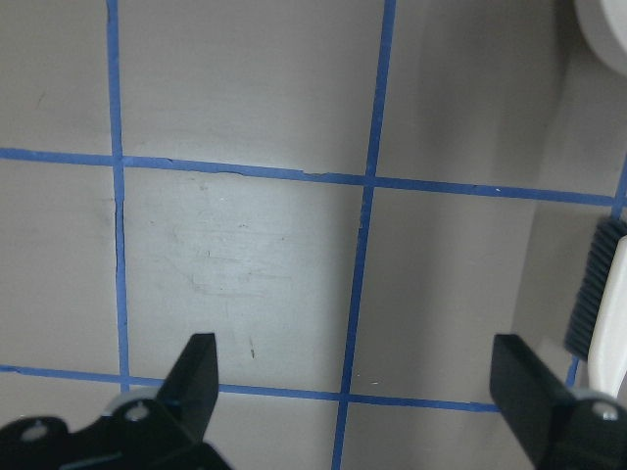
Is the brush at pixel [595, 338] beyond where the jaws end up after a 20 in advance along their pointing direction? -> no
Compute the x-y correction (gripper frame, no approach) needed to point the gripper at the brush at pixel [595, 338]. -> right 9.3 in and down 4.4 in
